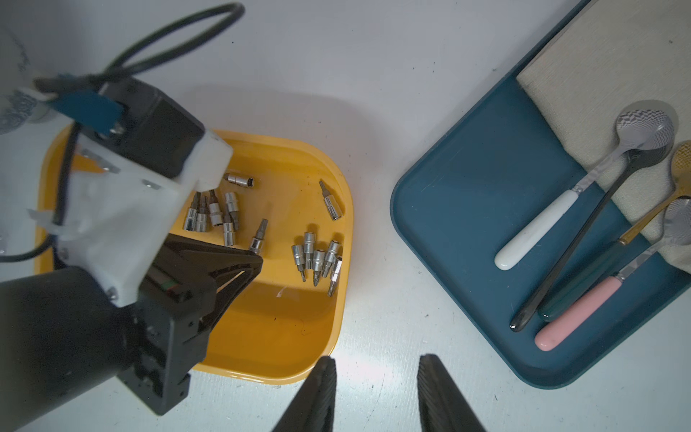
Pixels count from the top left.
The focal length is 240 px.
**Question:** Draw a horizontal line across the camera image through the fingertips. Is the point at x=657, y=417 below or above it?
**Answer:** Below

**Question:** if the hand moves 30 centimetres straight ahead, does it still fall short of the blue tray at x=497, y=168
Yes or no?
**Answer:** No

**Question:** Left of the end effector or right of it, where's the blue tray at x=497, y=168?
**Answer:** Right

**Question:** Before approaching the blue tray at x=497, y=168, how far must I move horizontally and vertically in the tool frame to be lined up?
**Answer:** Right by 12.7 centimetres / up by 3.0 centimetres

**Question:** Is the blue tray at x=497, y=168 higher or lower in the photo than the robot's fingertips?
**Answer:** Higher

